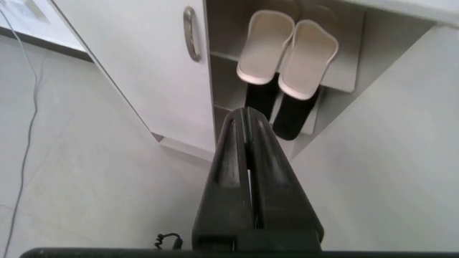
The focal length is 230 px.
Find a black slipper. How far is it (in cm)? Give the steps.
Location: (295, 108)
Edges: (280, 105), (307, 115)
Apparent size = sqrt((307 - 280)**2 + (115 - 105)**2) = 29 px
Physical size ~ 7.7 cm
Depth = focal length * physical size / apparent size = 230 * 7.7 / 29 = 61.1 cm
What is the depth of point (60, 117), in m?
1.123
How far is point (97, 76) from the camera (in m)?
1.183
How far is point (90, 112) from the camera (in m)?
1.125
